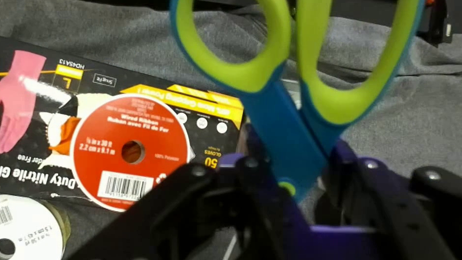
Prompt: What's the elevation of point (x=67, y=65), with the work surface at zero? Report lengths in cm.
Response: 6

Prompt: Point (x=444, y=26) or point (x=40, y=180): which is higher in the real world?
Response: point (x=40, y=180)

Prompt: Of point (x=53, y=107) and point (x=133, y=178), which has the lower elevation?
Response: point (x=53, y=107)

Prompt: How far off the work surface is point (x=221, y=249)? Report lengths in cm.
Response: 0

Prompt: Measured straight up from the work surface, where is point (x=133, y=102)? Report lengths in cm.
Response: 9

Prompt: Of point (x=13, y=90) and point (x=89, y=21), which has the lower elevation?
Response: point (x=89, y=21)

